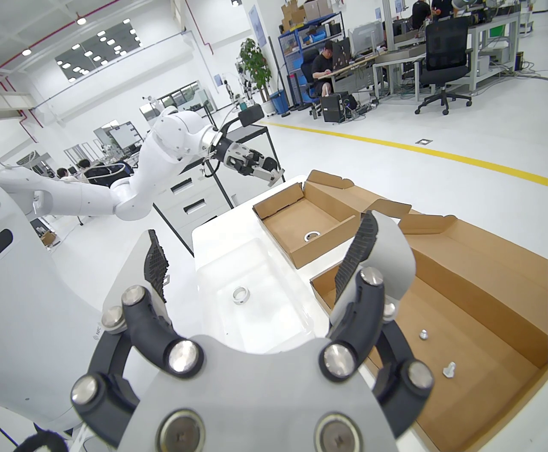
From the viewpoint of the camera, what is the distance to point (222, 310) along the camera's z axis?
54.3 centimetres

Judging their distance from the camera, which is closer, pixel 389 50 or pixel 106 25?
pixel 389 50

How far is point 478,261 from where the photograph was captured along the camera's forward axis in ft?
1.33

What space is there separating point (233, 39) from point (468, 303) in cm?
716.2

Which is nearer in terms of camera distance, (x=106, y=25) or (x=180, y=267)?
(x=180, y=267)

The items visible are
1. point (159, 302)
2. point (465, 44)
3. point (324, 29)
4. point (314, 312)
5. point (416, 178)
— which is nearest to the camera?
point (159, 302)

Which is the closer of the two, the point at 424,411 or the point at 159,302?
the point at 159,302

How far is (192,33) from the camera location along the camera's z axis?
205.02 inches

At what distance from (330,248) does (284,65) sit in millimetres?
5541

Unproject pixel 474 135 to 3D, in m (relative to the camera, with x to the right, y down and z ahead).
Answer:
(2.154, -0.862, 1.896)

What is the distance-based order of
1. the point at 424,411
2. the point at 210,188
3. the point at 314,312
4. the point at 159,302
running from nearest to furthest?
the point at 159,302
the point at 424,411
the point at 314,312
the point at 210,188

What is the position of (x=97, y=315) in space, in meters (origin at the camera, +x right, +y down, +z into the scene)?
(-0.355, 0.206, 0.429)

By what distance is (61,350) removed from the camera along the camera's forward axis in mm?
330

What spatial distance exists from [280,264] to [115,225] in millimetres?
4051

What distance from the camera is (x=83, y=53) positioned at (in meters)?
4.78

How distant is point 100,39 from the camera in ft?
15.57

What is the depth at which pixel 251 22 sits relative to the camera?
4.58m

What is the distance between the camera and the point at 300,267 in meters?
0.56

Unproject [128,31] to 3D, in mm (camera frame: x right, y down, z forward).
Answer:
(-3422, -4777, 4858)

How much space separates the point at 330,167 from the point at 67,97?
6912 millimetres

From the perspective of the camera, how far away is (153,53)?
17.044 ft

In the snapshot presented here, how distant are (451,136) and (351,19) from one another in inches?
167.06

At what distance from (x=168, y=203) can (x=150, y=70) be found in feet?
20.64
